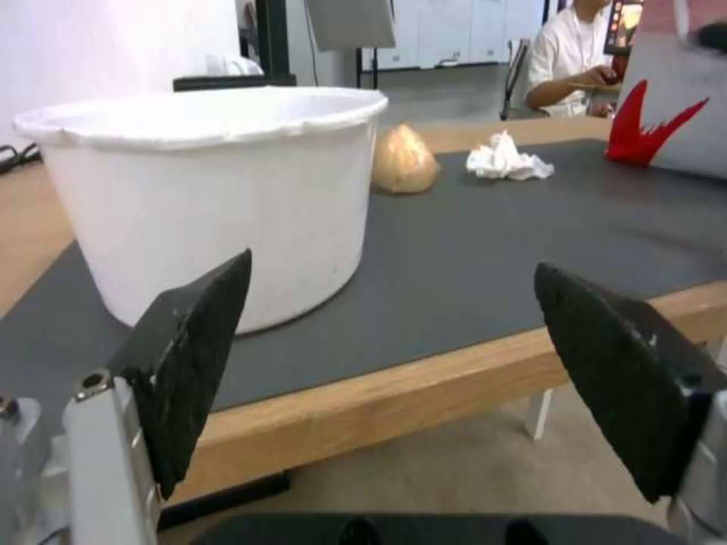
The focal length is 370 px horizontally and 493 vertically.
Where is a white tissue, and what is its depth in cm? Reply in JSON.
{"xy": [493, 161], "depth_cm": 45.9}
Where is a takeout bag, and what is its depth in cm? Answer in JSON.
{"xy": [670, 123], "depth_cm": 46.0}
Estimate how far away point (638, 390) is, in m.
0.082
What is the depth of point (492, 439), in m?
1.197
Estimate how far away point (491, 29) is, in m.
2.987
